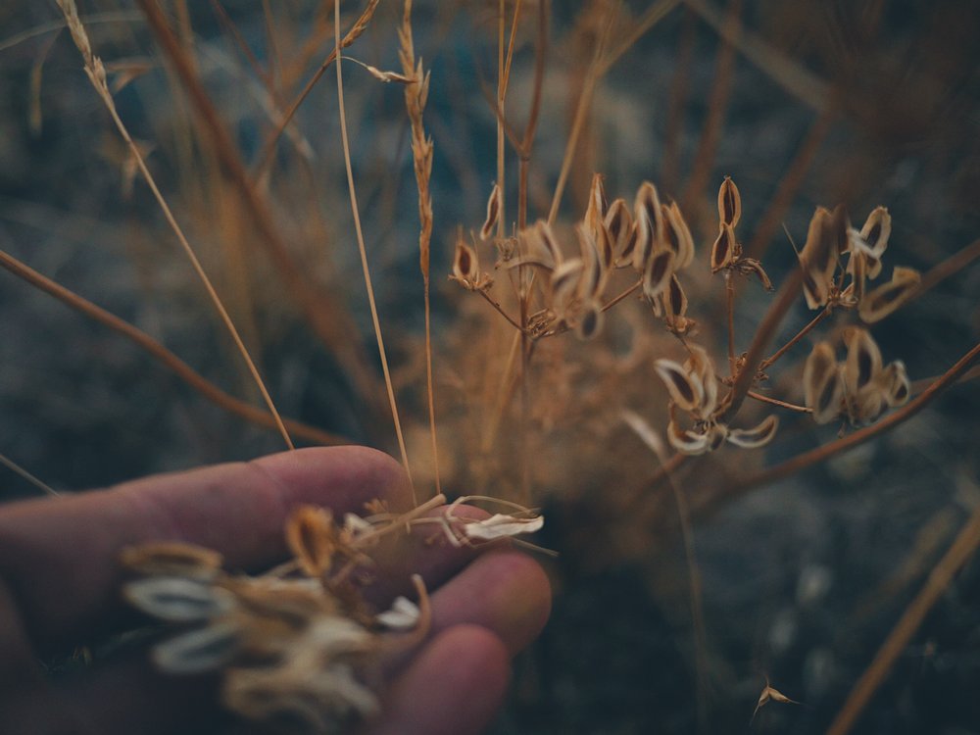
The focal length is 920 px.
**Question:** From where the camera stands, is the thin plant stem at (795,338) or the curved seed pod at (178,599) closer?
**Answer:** the curved seed pod

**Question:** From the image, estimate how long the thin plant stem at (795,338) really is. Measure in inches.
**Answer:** 0.6 inches, roughly.

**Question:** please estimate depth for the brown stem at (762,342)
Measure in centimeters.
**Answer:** Roughly 14.0 centimeters from the viewpoint.

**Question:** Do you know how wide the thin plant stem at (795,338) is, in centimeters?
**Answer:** It's about 0.1 centimeters across.

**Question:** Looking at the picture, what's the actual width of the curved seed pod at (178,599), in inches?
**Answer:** Around 0.2 inches across.

